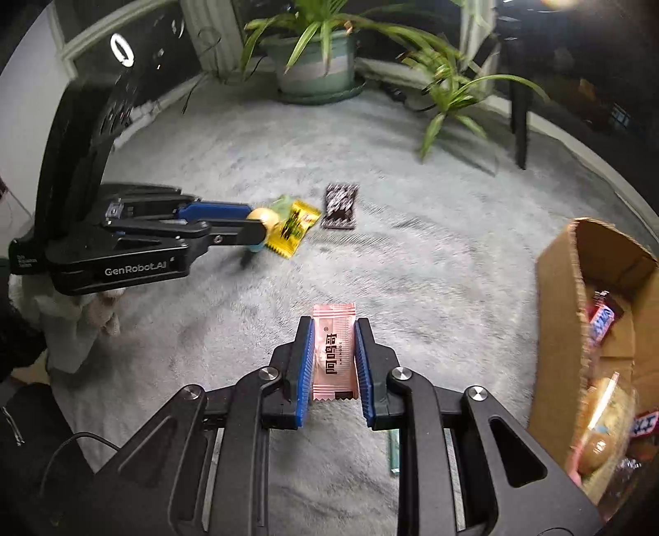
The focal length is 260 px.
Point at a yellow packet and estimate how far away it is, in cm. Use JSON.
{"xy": [287, 235], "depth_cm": 20.2}
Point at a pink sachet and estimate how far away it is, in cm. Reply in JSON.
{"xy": [335, 374], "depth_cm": 11.4}
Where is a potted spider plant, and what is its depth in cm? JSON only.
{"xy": [314, 62], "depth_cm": 27.4}
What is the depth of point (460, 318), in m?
0.16
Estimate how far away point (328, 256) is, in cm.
19.6
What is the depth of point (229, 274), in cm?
19.8
